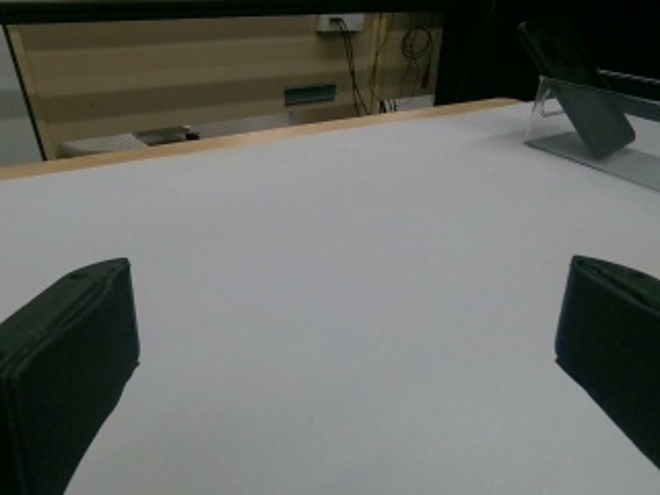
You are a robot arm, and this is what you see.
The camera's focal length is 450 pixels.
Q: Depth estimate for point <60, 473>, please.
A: 6.2 centimeters
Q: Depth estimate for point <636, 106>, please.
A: 41.3 centimeters
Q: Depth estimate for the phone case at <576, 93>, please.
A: 45.2 centimeters
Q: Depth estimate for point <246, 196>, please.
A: 36.7 centimeters
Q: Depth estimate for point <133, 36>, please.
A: 124.9 centimeters
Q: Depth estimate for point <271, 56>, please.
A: 149.8 centimeters
